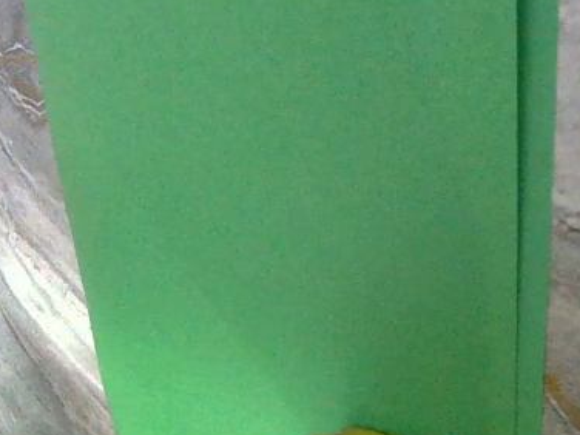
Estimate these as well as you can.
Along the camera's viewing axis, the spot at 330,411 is 3.7 inches out.
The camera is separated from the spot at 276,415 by 4.1 inches.
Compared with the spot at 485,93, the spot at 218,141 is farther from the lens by 1.3 inches.
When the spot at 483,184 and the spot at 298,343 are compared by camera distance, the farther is the spot at 298,343.
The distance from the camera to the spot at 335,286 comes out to 3.5 inches.
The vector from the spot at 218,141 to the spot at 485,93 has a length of 1.9 inches.
